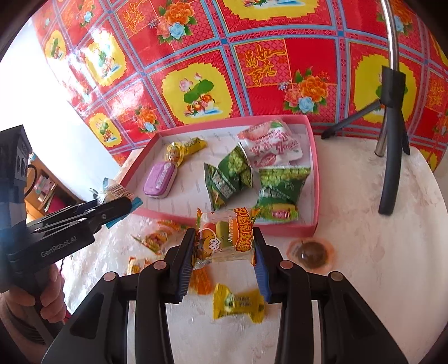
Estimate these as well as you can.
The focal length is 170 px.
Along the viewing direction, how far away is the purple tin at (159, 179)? 237 mm
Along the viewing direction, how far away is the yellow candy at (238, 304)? 114 mm
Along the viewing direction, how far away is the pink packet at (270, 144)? 196 mm
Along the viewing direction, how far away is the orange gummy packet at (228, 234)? 103 mm
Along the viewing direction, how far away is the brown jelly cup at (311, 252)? 128 mm
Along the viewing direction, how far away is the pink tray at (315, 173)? 159 mm
